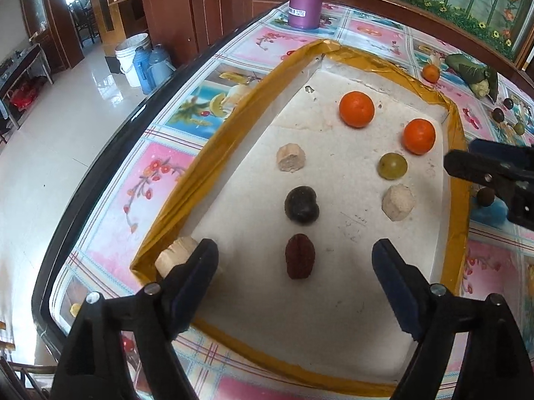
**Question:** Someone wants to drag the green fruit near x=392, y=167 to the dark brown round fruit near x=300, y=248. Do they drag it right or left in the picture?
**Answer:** left

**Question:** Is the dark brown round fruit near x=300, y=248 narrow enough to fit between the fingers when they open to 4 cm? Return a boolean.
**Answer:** true

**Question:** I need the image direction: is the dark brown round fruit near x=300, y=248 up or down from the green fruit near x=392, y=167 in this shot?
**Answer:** down

